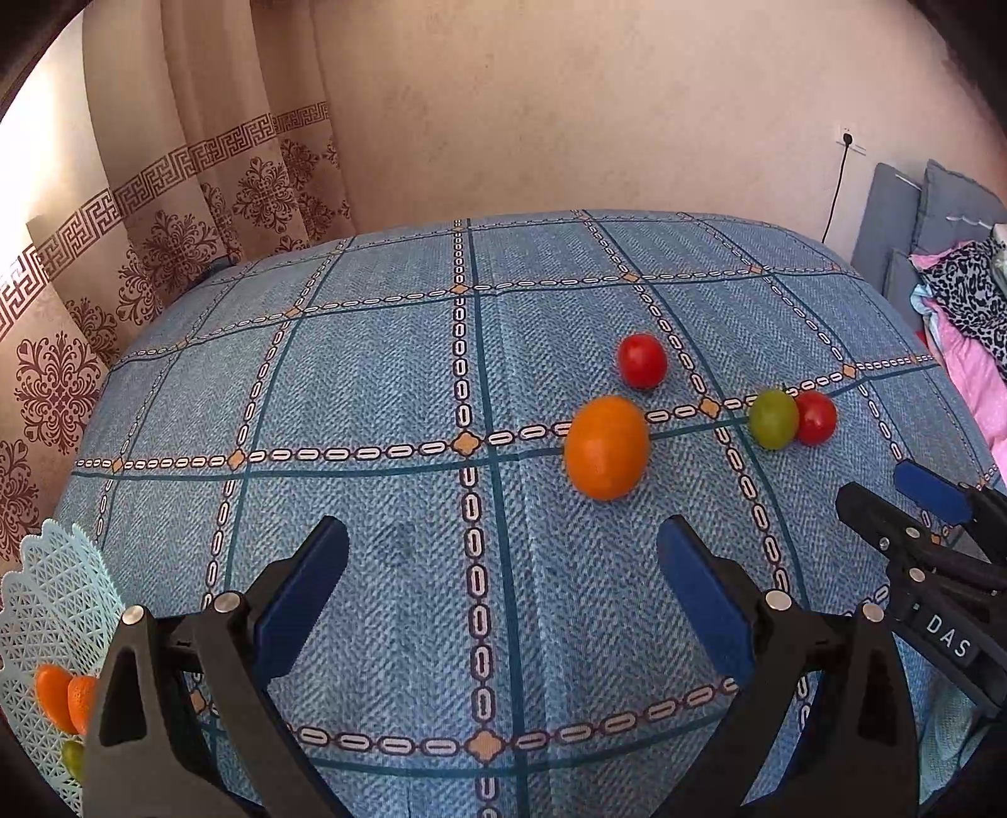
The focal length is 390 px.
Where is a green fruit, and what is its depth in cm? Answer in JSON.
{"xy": [774, 416], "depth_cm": 15.0}
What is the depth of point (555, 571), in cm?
13.7
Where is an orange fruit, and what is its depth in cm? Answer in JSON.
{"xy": [606, 450], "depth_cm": 13.8}
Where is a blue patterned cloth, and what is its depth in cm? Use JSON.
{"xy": [501, 654], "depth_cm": 11.7}
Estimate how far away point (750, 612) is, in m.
0.061
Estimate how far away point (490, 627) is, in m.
0.124
